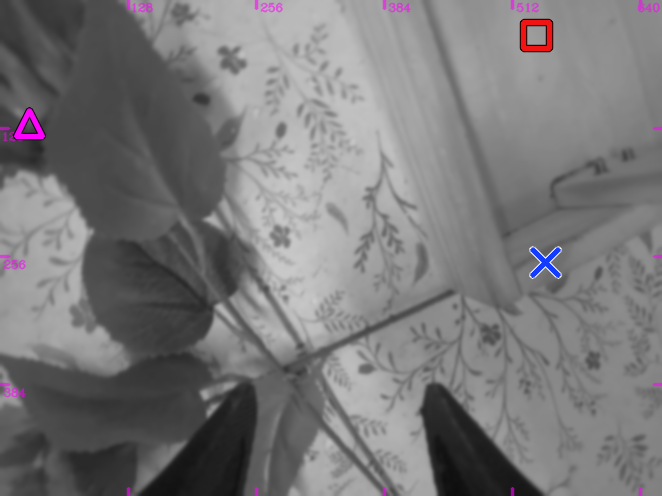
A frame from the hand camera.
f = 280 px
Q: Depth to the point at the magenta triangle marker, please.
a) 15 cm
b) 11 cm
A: b)
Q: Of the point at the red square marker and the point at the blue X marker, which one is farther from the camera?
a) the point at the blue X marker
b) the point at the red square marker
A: b)
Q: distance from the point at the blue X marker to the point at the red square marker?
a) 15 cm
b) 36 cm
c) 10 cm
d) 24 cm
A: a)
